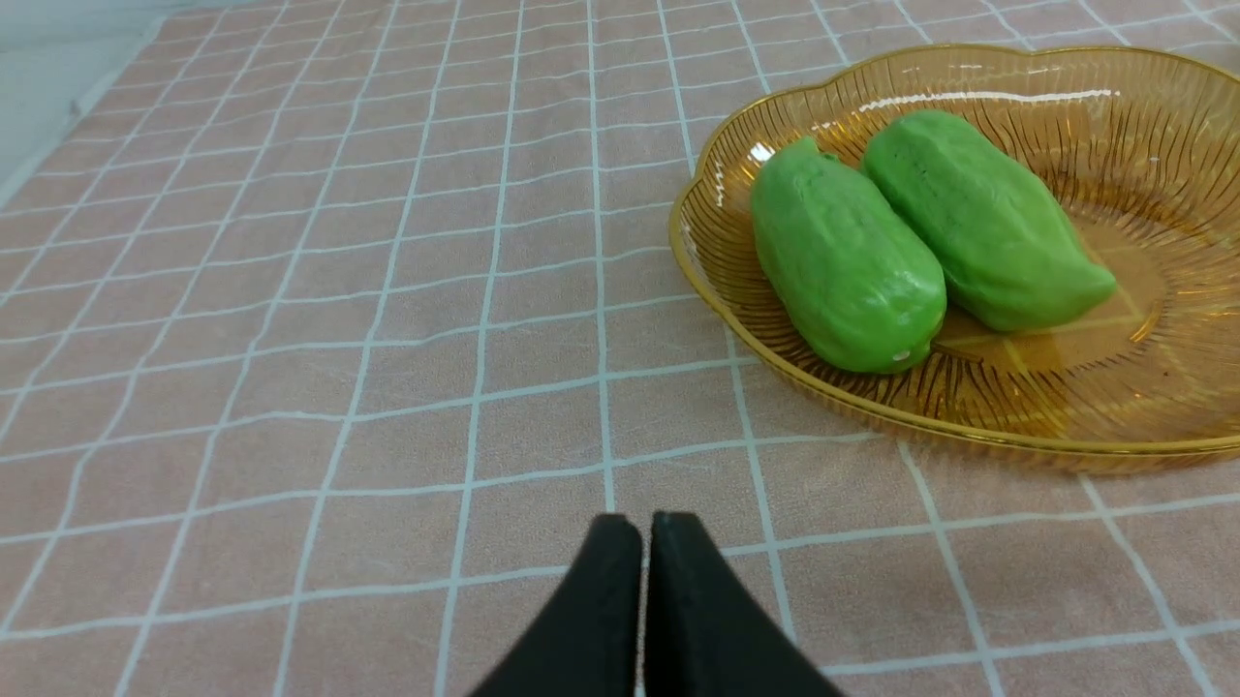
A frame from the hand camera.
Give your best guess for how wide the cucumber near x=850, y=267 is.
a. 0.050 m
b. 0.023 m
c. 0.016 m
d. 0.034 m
a. 0.050 m
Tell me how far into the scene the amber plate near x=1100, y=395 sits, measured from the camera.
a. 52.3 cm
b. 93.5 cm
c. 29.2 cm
c. 29.2 cm
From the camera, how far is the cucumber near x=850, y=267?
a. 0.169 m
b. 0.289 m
b. 0.289 m
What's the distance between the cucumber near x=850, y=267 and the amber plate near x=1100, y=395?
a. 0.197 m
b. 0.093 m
b. 0.093 m
